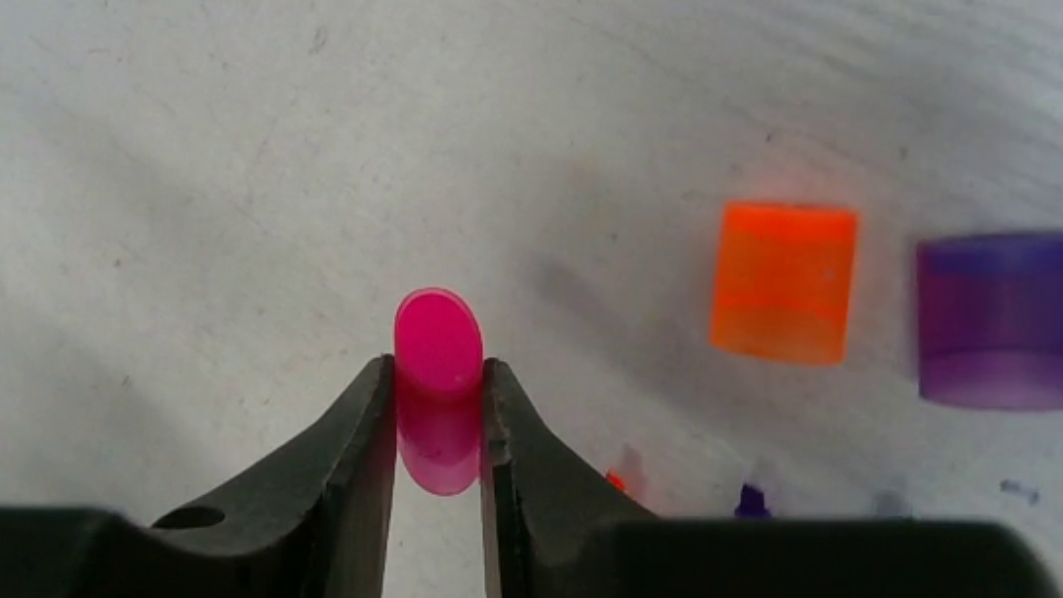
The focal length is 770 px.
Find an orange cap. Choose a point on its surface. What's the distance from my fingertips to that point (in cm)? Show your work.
Where the fingertips would meet: at (440, 378), depth: about 14.9 cm
Orange cap: at (788, 256), depth: about 15.2 cm
Ahead = object depth - fingertip depth = 15.2 - 14.9 = 0.3 cm
Right of the fingertips: about 6.9 cm
Down from the fingertips: about -2.4 cm
Straight-line distance = sqrt(ahead^2 + right^2 + down^2) = sqrt(0.3^2 + 6.9^2 + (-2.4)^2) = 7.3 cm
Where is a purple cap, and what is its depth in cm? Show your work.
Location: (1001, 299)
Edges: (1000, 235), (1005, 409)
Span in the image = sqrt((1005 - 1000)^2 + (409 - 235)^2) = 174 px
True span: about 3.1 cm
Depth = focal length * true span / span in the image = 770 * 3.1 / 174 = 13.7 cm
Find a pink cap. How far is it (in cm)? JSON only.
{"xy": [436, 325], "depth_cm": 13.5}
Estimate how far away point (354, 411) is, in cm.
11.4
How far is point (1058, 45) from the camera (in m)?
0.135
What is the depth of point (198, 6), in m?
0.228
